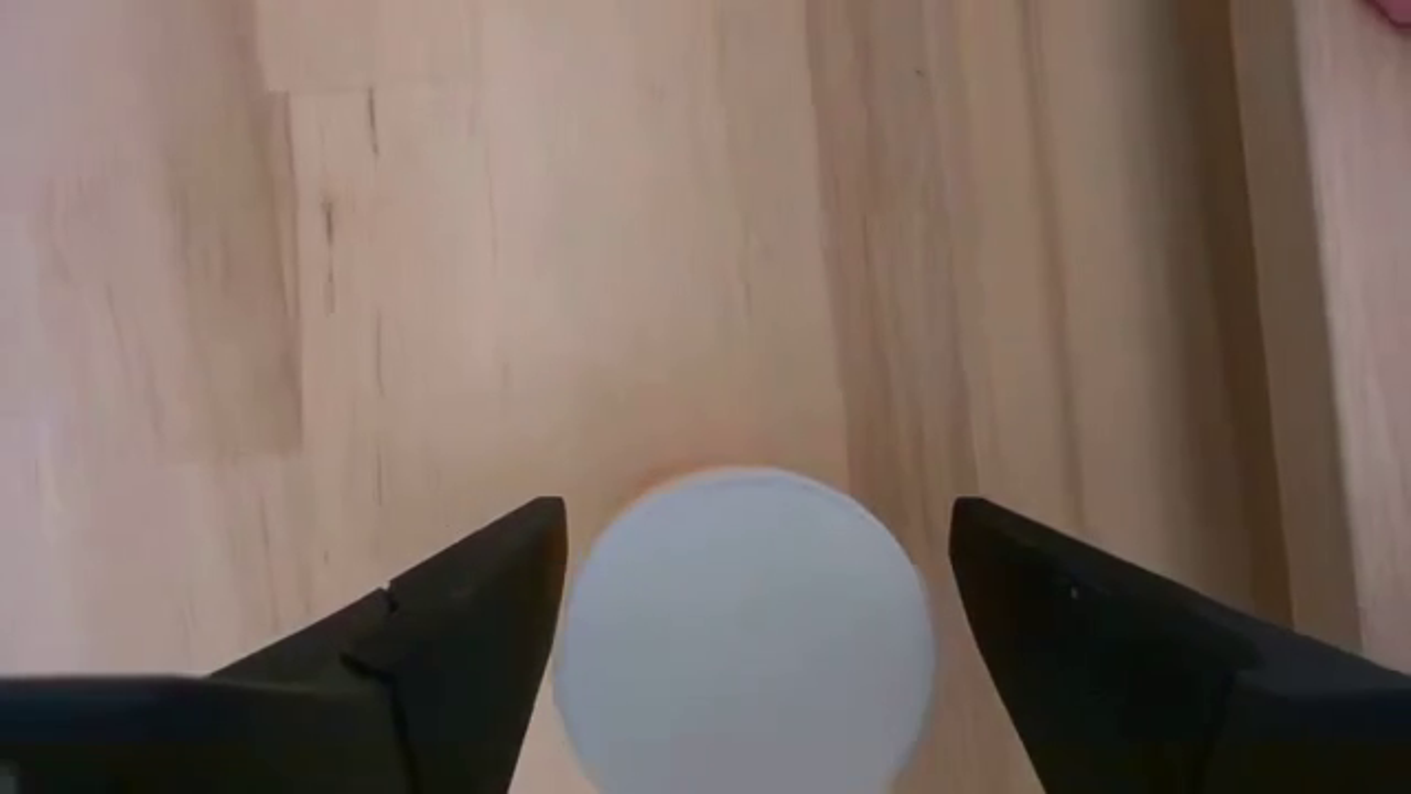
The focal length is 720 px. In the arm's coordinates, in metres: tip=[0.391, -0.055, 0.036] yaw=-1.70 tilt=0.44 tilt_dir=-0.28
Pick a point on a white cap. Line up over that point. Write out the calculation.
White cap: pixel (741, 618)
Going straight down, the gripper lands at: (771, 523)
Error right in the image ≈ -0.008 m
Error up in the image ≈ -0.008 m
Image right, in the arm's axes = (cos(yaw), sin(yaw)) = (cos(-1.70), sin(-1.70)) = (-0.129, -0.992)
Image up, in the arm's axes = (-sin(yaw), cos(yaw)) = (0.992, -0.129)
Move = error right × image right + error up × image up = -0.008 × (-0.129, -0.992) + (-0.008) × (0.992, -0.129) = (-0.007, 0.009) m
Goal = tip + move = (0.391, -0.055) + (-0.007, 0.009) = (0.384, -0.046) m
Distance to move = √((-0.007)² + 0.009²) = 0.011 m
Lined up to begin with (within 0.02 m)? 0.011 < 0.02, so yes
